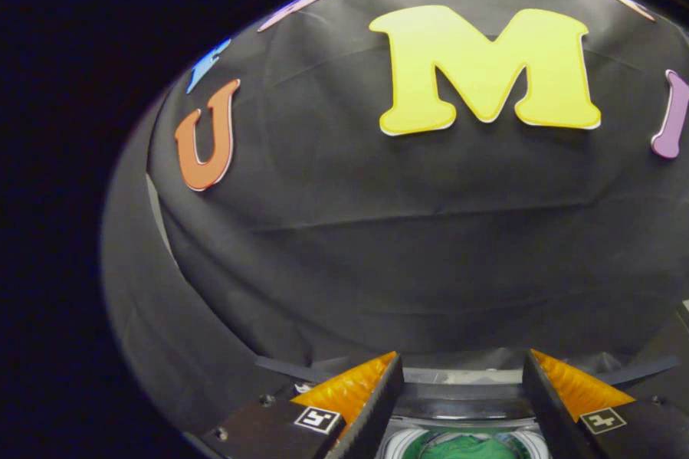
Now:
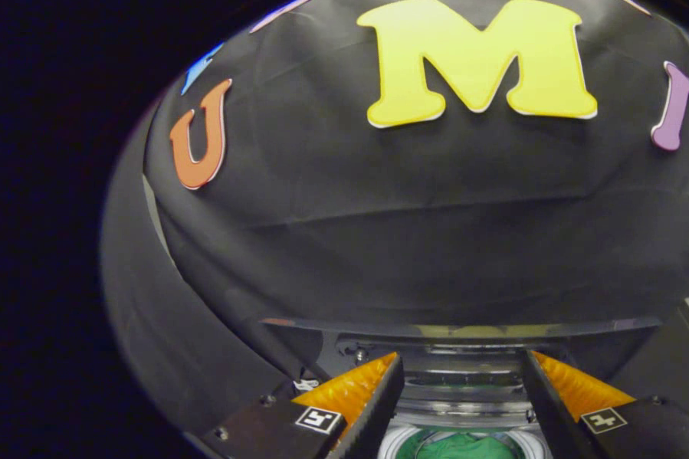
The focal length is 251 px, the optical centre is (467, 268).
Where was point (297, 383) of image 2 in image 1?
[299, 385]
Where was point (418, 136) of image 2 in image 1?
[428, 144]
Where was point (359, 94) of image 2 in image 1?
[370, 101]
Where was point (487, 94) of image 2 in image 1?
[497, 105]
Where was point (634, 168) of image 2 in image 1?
[635, 176]
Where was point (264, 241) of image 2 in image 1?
[270, 245]
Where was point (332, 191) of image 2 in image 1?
[341, 196]
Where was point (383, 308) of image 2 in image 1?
[388, 312]
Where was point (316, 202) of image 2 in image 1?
[324, 207]
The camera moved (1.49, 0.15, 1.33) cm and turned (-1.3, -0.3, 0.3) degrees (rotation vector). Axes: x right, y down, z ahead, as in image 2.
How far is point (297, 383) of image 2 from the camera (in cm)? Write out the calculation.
Same point in image 1: (299, 385)
Lens distortion: too large to triangulate
Depth ≈ 92.1 cm
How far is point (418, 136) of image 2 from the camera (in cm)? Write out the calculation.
Same point in image 1: (428, 144)
Lens distortion: too large to triangulate
Depth ≈ 33.2 cm
